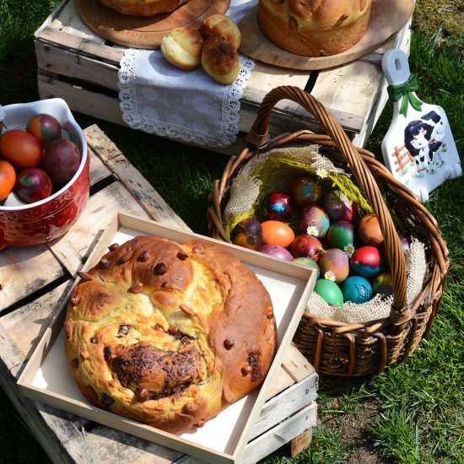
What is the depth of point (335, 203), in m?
3.029
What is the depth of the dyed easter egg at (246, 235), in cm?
280.3
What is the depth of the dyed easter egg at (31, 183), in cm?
214.1
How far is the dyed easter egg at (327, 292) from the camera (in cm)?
270.5
